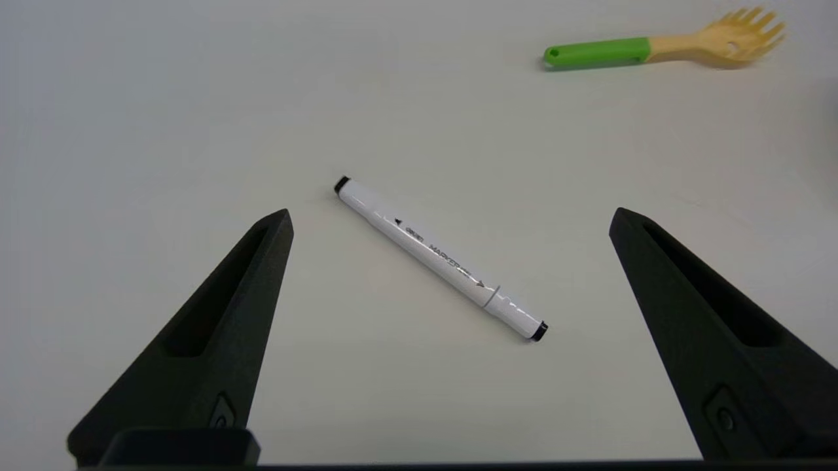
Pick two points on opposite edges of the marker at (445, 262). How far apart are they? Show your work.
Actual span ≈ 15.3 cm
Edges: (338, 181), (542, 335)
Span in pixels = √((542 - 338)² + (335 - 181)²) = 256 px
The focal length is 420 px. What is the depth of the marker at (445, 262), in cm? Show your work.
Distance = focal length · actual span / span in pixels = 420 · 15.3 / 256 = 25.1 cm
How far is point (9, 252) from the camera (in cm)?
25.0
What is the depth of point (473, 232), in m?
0.271
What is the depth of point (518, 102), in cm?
30.1
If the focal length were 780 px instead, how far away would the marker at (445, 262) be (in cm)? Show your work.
Distance = focal length · actual span / span in pixels = 780 · 15.3 / 256 = 46.6 cm
